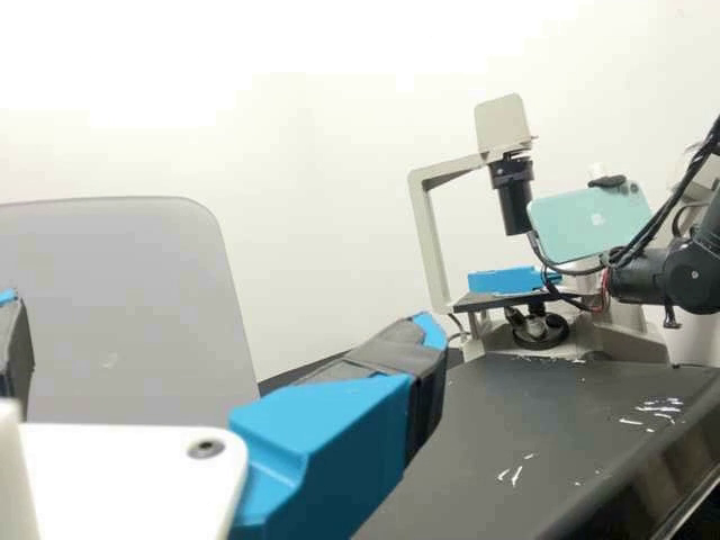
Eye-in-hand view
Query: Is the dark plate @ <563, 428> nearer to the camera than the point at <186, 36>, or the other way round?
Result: dark plate @ <563, 428>
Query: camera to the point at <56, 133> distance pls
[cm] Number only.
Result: 85.2
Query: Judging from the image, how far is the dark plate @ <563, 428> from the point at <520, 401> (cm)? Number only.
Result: 6.3
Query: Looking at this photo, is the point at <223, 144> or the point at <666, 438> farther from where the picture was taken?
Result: point at <223, 144>
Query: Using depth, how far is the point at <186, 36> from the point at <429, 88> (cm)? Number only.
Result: 50.4
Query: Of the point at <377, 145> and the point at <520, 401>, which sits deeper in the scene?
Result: point at <377, 145>
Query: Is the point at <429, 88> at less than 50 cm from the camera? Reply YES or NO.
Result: NO
